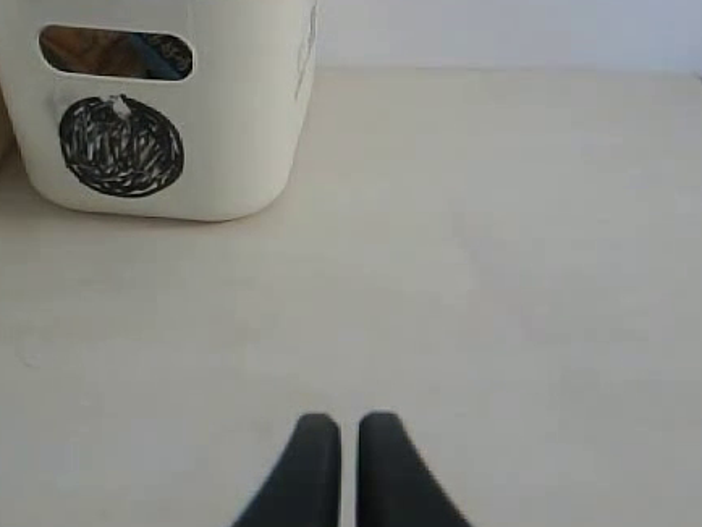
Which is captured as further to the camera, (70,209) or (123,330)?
(70,209)

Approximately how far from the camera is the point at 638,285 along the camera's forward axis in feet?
1.47

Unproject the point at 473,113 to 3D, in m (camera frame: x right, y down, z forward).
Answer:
(0.095, -0.116, 0.616)

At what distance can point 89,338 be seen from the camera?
0.39m

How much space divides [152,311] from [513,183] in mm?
256

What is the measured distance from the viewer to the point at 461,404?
0.37m

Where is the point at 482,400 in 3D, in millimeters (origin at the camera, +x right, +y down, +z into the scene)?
(61, 64, 371)

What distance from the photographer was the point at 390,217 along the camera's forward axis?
1.613ft

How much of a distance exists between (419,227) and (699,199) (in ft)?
0.64

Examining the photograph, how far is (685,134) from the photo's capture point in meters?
0.60

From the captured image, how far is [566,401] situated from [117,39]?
0.33 metres

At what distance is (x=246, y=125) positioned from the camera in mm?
435

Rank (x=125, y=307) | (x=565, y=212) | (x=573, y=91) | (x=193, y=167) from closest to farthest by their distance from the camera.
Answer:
(x=125, y=307)
(x=193, y=167)
(x=565, y=212)
(x=573, y=91)

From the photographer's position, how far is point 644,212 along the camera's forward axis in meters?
0.51

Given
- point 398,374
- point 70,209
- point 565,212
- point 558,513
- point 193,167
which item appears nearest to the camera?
point 558,513

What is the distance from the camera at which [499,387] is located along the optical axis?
0.38 meters

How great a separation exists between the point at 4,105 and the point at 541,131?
14.54 inches

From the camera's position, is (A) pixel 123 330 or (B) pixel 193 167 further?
(B) pixel 193 167

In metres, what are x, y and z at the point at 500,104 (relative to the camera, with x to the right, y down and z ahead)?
(0.119, -0.127, 0.632)

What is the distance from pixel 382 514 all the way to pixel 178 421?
0.28 m

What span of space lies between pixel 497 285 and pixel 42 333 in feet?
0.78

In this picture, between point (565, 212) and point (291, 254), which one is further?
point (565, 212)

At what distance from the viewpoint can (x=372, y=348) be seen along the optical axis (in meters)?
0.40
